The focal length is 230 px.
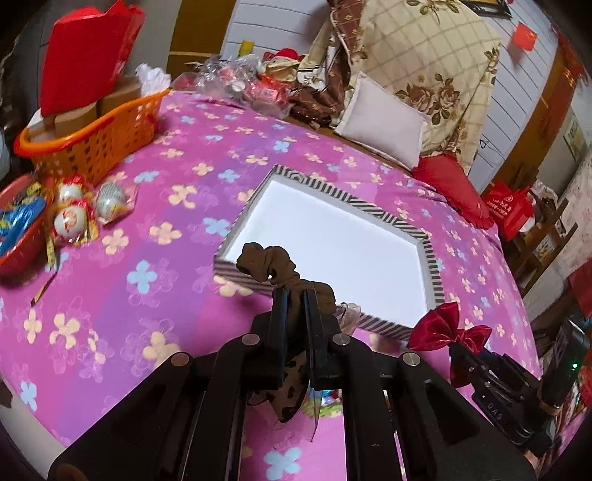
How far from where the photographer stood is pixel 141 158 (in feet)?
1.134

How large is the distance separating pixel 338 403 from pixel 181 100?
78.3cm

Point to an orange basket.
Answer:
(92, 137)

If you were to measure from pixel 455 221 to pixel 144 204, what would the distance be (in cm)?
82.5

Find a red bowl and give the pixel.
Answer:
(18,255)

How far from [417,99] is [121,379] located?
51.88 inches

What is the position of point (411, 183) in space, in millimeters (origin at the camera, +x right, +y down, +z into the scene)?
(378, -188, 640)

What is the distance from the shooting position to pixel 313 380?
6.5 centimetres

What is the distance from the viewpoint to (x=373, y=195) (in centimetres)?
48.4

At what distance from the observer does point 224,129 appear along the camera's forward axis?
0.505 meters

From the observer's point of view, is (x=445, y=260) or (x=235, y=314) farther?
(x=445, y=260)

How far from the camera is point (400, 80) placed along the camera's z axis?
779 millimetres

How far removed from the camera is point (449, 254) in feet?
1.518

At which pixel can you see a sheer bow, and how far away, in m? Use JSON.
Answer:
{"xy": [266, 263], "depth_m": 0.154}

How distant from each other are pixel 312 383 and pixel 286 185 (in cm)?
36.8

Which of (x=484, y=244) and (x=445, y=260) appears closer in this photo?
(x=445, y=260)

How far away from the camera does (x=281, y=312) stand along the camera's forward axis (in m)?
0.096

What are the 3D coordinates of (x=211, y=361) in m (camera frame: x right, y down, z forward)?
(-0.029, 0.043, 0.070)

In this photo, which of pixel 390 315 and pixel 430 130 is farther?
pixel 430 130

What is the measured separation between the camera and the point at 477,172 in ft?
3.406
